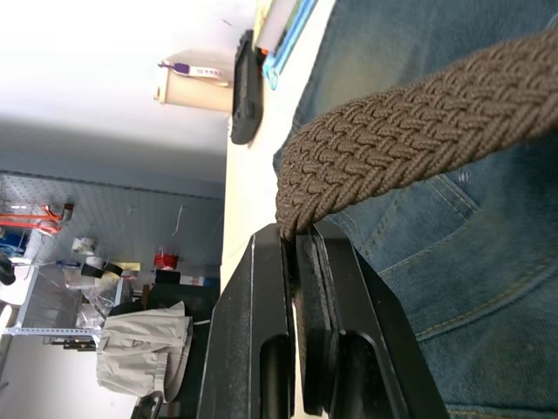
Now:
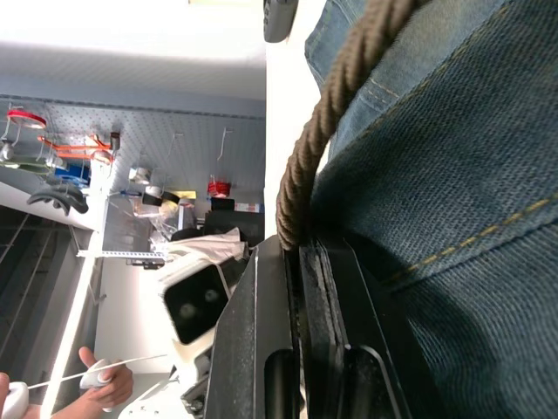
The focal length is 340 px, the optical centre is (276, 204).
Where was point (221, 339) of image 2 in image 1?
on the gripper
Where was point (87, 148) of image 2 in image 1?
[33, 217]
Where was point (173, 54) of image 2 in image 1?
[140, 138]
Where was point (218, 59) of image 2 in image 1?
[181, 145]
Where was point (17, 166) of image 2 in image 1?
out of view
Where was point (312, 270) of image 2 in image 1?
on the gripper
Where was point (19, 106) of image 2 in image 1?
out of view
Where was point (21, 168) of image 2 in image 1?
out of view
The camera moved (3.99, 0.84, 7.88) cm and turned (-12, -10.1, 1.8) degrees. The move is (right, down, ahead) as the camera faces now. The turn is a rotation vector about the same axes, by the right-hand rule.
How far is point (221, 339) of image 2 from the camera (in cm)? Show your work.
Same point in image 1: it moves with the camera, so can't triangulate
Depth: about 6.4 cm
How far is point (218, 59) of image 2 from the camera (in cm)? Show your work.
Same point in image 1: (181, 145)
Lens distortion: small
With the camera's turn undone = (181, 145) rotated by (12, 10.1, -1.8) degrees = (237, 73)
Shift in x = 237 - 218 = 19 px
Pixels from centre = 237 - 276 = -39 px
Depth = (focal length * move right - pixels from centre * move ahead) / shift = (340 * 3.99 - (-39) * 7.88) / 19 = (1356.6 - (-307.32)) / 19 = 1663.92 / 19 = 87.6 cm
